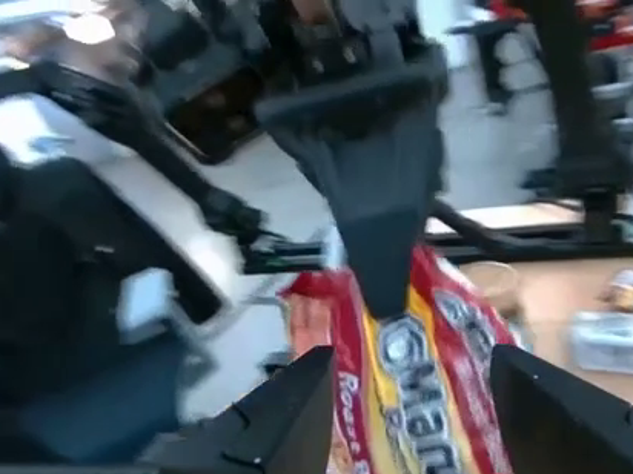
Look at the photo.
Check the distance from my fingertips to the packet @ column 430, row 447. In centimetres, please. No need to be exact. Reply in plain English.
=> Measured at the fingertips, my distance to the packet @ column 430, row 447 is 6 centimetres.
